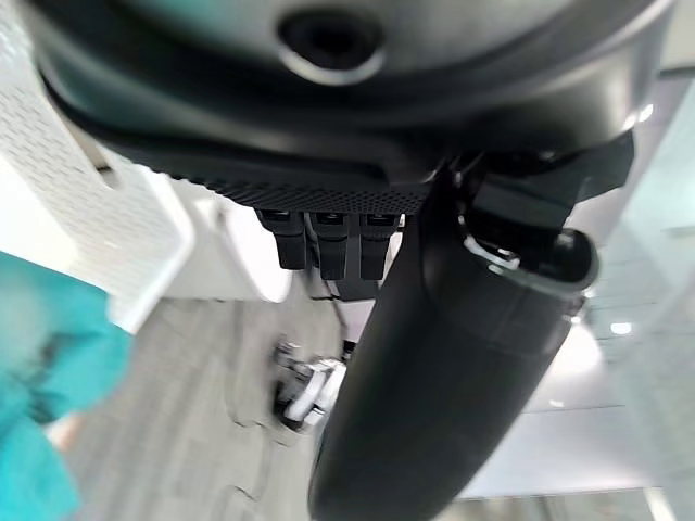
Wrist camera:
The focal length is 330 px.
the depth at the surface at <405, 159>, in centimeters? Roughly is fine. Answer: Roughly 6 cm
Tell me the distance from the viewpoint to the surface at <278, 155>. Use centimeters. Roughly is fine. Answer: Roughly 6 cm
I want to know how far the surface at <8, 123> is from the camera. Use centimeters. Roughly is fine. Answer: Roughly 29 cm
